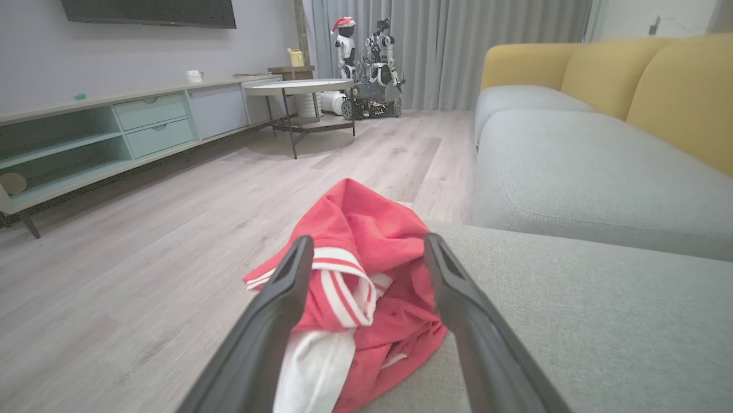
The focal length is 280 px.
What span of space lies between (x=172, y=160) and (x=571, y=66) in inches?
119.96

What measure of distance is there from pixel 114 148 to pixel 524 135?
198.1 cm

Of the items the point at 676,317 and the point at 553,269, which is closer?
the point at 676,317

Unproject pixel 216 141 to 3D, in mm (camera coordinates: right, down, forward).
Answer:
(-1341, -691, 2481)

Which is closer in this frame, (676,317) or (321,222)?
(321,222)

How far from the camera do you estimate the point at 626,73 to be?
48.14 inches

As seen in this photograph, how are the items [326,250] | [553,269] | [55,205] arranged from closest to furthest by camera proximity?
[326,250] → [553,269] → [55,205]

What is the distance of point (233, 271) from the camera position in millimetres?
928

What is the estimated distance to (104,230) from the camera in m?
1.20

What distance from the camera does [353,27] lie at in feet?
10.26

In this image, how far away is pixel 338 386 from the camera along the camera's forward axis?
6.75 inches

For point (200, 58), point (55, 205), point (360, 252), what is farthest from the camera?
point (200, 58)

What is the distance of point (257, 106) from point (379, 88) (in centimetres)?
143.4

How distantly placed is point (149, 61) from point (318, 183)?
1.42m

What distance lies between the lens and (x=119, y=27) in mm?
1549

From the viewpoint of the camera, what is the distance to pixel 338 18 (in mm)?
3339

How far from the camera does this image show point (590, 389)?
0.655 ft

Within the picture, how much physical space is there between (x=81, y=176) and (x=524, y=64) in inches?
121.72

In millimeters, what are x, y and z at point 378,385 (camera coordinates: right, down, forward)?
(9, 127, 212)

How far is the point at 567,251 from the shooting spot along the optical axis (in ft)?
1.18

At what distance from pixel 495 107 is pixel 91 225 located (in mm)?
2132

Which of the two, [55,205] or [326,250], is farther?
[55,205]

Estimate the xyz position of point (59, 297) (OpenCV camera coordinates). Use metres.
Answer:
(-0.981, 0.253, 0.841)
